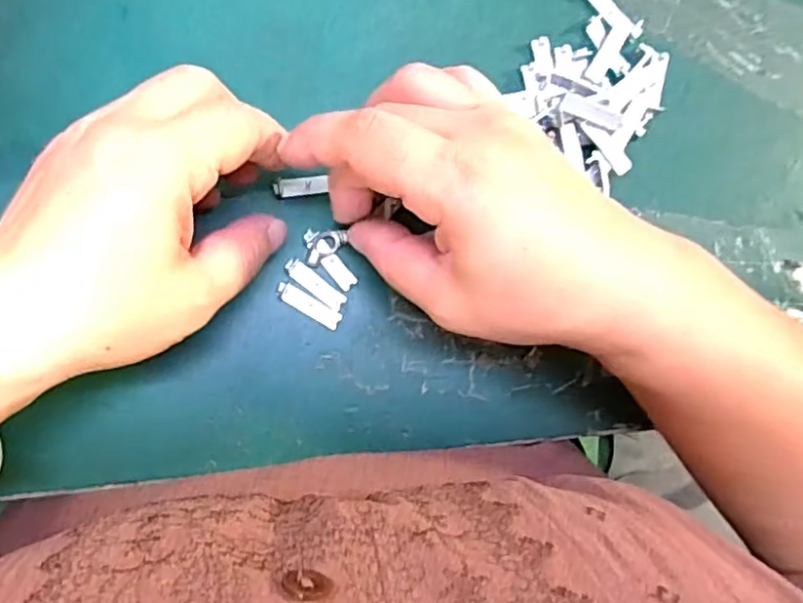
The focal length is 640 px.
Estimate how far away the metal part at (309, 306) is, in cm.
26.6
